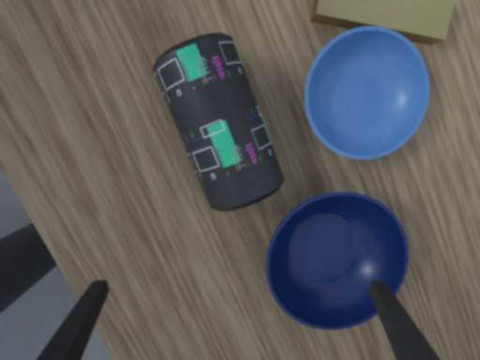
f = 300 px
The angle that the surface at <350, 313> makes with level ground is 69°.
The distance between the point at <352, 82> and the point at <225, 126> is 13.8 centimetres.
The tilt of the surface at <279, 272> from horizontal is 51°.
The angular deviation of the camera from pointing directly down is 10°.
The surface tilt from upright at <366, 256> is 50°.
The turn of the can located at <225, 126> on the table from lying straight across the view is 69°.
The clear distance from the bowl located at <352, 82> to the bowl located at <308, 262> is 2.9 centimetres.
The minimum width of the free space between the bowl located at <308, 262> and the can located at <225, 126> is 2.2 centimetres.
